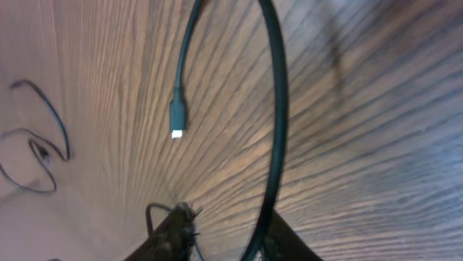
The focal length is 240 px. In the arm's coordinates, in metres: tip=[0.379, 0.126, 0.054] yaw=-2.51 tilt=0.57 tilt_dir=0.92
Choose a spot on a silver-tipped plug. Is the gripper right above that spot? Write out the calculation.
Silver-tipped plug: at (177, 119)
Where the gripper would land: (286, 137)
Offset right in the picture ≈ -0.081 m
Offset up in the picture ≈ -0.009 m, ignoring height (the point only appears above the landing spot because of the viewpoint)
Picture right, in the arm's axes = (cos(yaw), sin(yaw)) = (cos(-2.51), sin(-2.51)) = (-0.807, -0.590)
Picture up, in the arm's axes = (-sin(yaw), cos(yaw)) = (0.590, -0.807)
Move = offset right × picture right + offset up × picture up = -0.081 × (-0.807, -0.590) + (-0.009) × (0.590, -0.807) = (0.060, 0.055) m
Goal = tip + move = (0.379, 0.126) + (0.060, 0.055) = (0.439, 0.181) m
Length of the move = √(0.060² + 0.055²) = 0.081 m
Lined up (within 0.02 m)? 0.081 ≥ 0.02, so no
